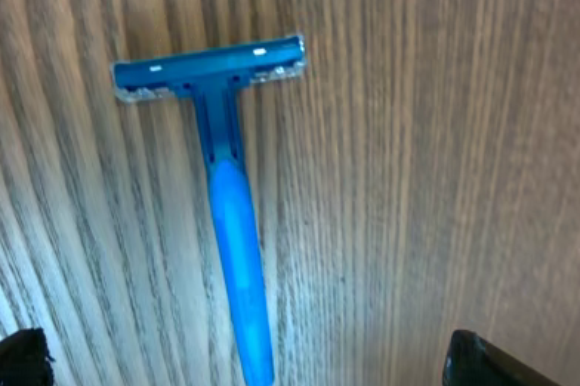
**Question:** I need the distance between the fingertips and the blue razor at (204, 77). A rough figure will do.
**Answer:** 6 cm

